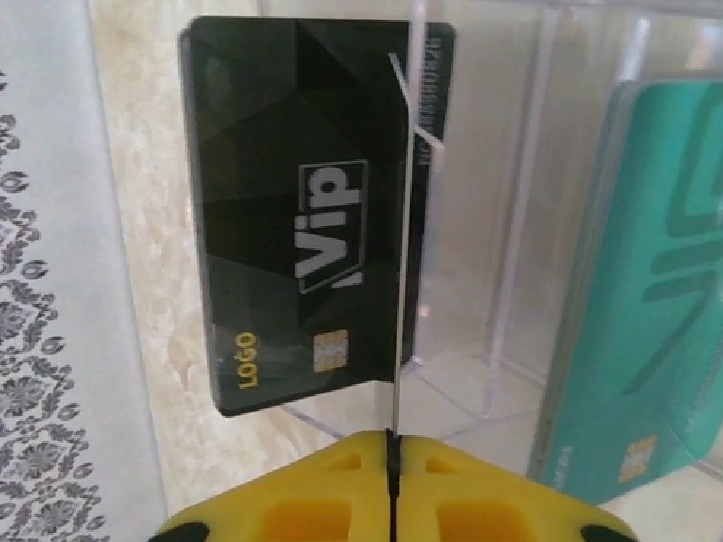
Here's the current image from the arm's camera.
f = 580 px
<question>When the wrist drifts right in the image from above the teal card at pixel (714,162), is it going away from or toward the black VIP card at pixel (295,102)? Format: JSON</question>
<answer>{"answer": "away from"}</answer>
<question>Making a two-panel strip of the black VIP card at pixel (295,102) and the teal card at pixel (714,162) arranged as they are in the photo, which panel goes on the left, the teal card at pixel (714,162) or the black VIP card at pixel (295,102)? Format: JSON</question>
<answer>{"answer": "the black VIP card"}</answer>
